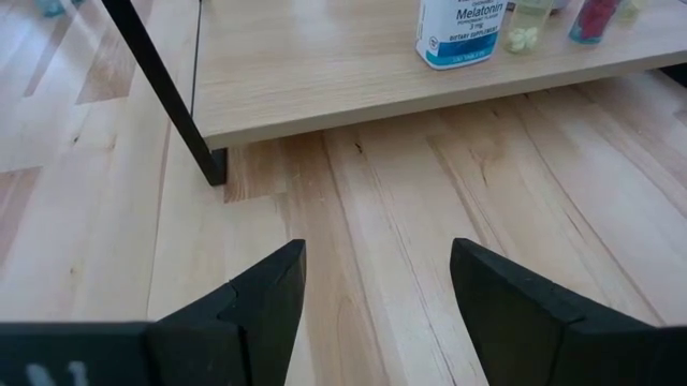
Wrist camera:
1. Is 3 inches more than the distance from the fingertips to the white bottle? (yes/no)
no
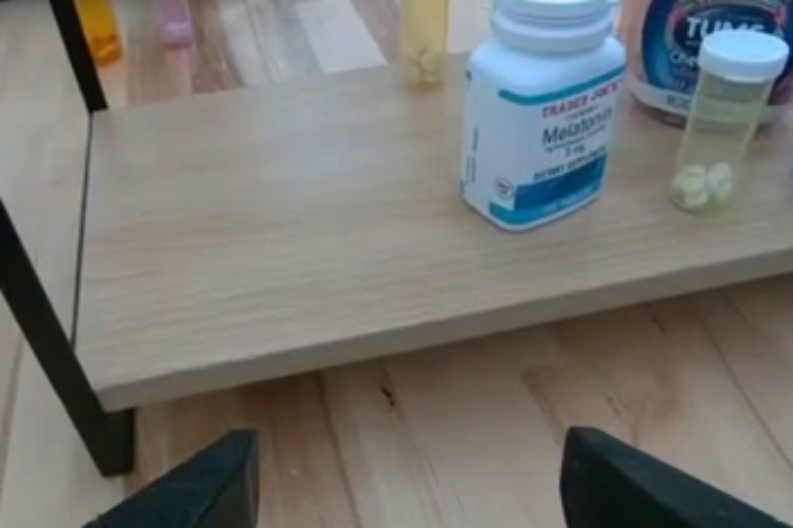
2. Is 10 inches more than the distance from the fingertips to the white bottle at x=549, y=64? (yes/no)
yes
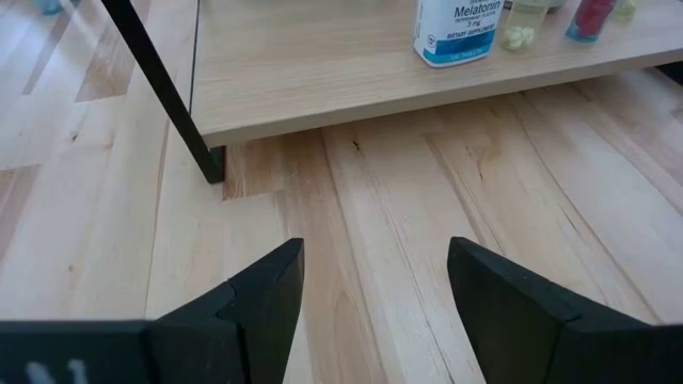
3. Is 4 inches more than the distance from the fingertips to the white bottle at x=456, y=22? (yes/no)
no
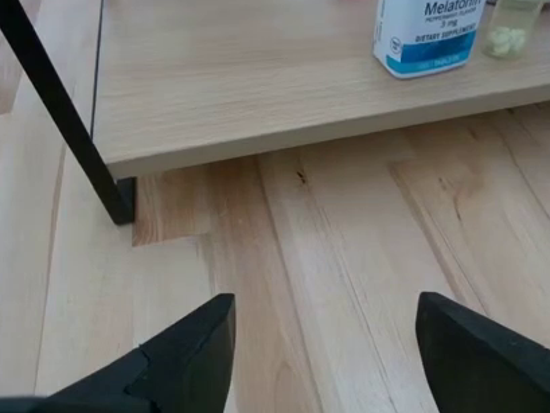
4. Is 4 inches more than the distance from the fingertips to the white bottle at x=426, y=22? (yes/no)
no
